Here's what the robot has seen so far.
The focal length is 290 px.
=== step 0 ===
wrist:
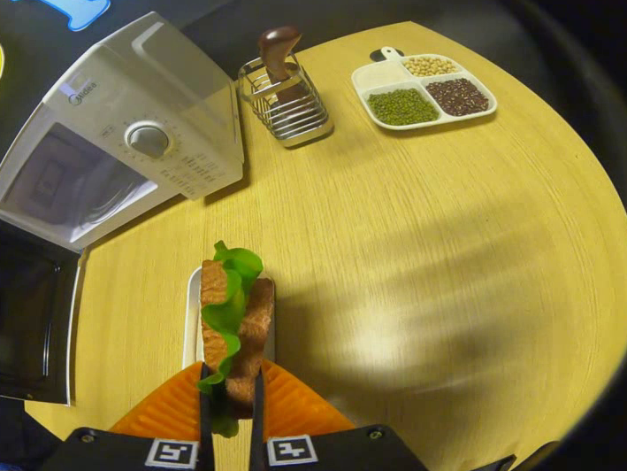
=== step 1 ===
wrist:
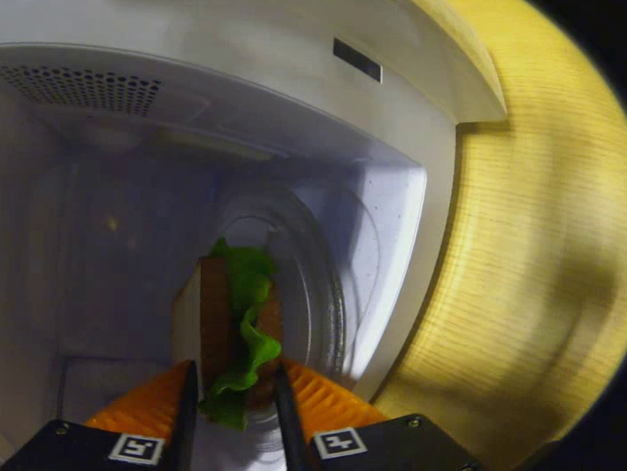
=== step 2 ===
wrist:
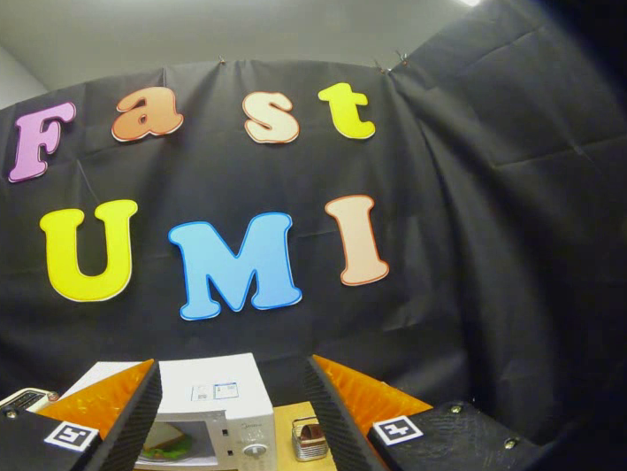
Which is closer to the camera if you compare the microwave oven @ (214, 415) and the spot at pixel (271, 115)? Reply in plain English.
The microwave oven @ (214, 415), by the look of it.
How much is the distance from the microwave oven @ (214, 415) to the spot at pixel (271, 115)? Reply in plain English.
It's about 94.9 cm.
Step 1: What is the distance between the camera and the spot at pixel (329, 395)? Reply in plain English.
Its depth is about 9.4 cm.
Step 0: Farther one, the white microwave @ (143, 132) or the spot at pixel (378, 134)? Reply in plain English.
That would be the spot at pixel (378, 134).
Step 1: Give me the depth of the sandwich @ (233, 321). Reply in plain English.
11.8 cm, roughly.
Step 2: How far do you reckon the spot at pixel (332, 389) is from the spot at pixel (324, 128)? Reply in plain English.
~96.1 cm
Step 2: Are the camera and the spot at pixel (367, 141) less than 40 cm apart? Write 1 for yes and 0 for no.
0
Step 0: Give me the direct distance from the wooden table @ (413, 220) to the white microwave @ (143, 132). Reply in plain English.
About 26.1 cm apart.
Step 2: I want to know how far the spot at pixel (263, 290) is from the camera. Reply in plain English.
The depth is 78.4 cm.
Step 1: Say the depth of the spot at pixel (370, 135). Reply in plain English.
Depth: 8.4 cm.
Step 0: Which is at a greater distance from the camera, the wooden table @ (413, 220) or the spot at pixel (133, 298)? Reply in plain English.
The more distant is the spot at pixel (133, 298).
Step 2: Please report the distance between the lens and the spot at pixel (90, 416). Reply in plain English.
That's 5.9 cm.
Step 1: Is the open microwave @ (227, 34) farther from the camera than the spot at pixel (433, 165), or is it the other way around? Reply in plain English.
The spot at pixel (433, 165), I'd say.
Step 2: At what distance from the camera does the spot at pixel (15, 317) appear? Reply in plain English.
Roughly 44.8 cm from the viewpoint.
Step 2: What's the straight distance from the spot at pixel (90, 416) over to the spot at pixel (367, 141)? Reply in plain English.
It comes to 107.9 cm.
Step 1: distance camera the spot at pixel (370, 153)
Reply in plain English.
Approximately 10.4 cm.
